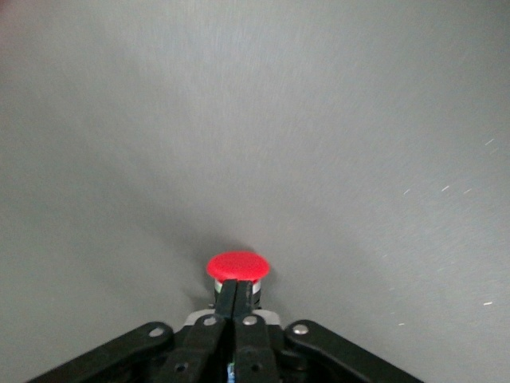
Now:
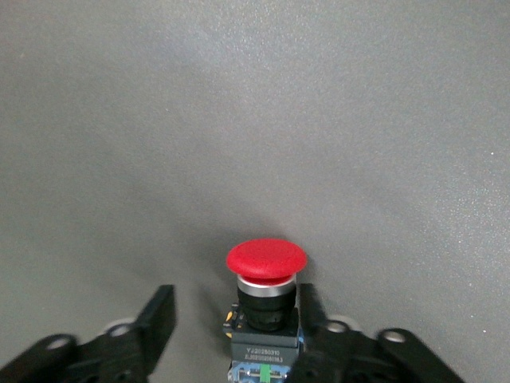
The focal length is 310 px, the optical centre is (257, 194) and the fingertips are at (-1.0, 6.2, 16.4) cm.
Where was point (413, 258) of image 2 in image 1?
[349, 268]
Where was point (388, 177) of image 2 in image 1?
[332, 207]
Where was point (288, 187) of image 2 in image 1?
[256, 210]
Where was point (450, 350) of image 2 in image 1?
[378, 339]
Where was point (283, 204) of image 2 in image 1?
[252, 224]
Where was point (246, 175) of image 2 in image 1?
[224, 200]
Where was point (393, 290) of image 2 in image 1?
[334, 293]
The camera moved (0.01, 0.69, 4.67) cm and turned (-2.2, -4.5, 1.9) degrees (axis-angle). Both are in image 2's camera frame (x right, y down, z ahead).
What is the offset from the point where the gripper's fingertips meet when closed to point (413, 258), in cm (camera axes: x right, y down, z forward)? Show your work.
Same point in image 1: (349, 268)
Lens distortion: small
Corrected for the turn = (349, 268) rotated by (2.2, 4.5, -1.9) degrees = (378, 254)
Disparity in x = 378 - 413 = -35 px
Pixels from centre = 378 - 257 = 121 px
Depth = (focal length · move right - pixels from centre · move ahead) / disparity = (310 · 0.01 - 121 · 4.67) / (-35) = (3.1 - 565.07) / (-35) = -561.97 / (-35) = 16.1 cm
Right of the camera = (x - centre x) · depth / focal length = (413 - 257) · 16.1 / 310 = 8.1 cm
Down from the camera = (y - centre y) · depth / focal length = (258 - 194) · 16.1 / 310 = 3.3 cm
From the fingertips = (right, down, depth) - fingertips = (8.1, 3.3, 16.1) - (-1.0, 6.2, 16.4) = (9.1, -2.9, -0.3) cm
Between the fingers? no
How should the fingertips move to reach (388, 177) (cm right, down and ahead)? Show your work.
Same point in image 1: (332, 207)
Lens distortion: small
Corrected for the turn = (332, 207) rotated by (2.2, 4.5, -1.9) degrees = (358, 192)
Disparity in x = 358 - 388 = -30 px
Pixels from centre = 358 - 257 = 101 px
Depth = (focal length · move right - pixels from centre · move ahead) / disparity = (310 · 0.01 - 101 · 4.67) / (-30) = (3.1 - 471.67) / (-30) = -468.57 / (-30) = 15.6 cm
Right of the camera = (x - centre x) · depth / focal length = (388 - 257) · 15.6 / 310 = 6.6 cm
Down from the camera = (y - centre y) · depth / focal length = (177 - 194) · 15.6 / 310 = -0.9 cm
From the fingertips = (right, down, depth) - fingertips = (6.6, -0.9, 15.6) - (-1.0, 6.2, 16.4) = (7.6, -7.1, -0.8) cm
Between the fingers? no
